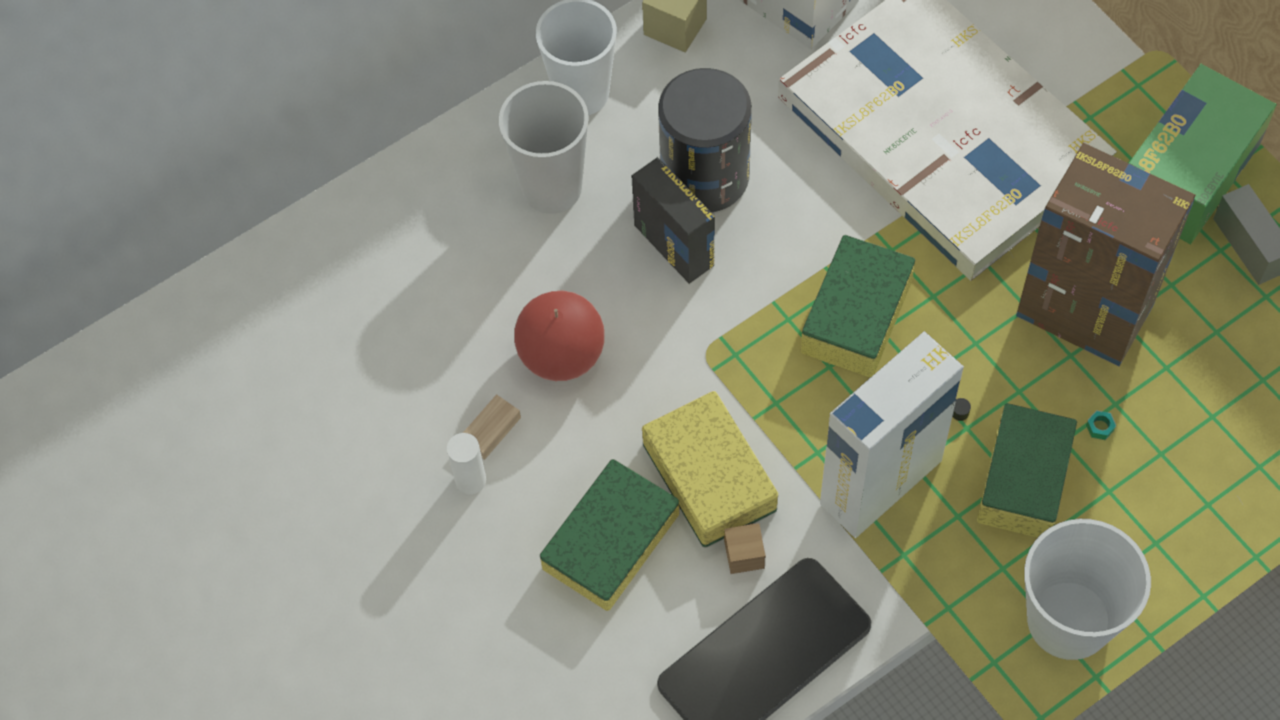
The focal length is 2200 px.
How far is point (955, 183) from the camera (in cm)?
178.9
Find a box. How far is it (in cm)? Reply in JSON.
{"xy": [1205, 141], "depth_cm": 175.9}
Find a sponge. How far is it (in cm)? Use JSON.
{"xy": [857, 305], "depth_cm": 172.9}
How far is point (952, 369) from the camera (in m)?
1.560
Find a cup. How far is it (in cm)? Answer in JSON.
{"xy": [543, 131], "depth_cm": 180.1}
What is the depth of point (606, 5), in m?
2.037
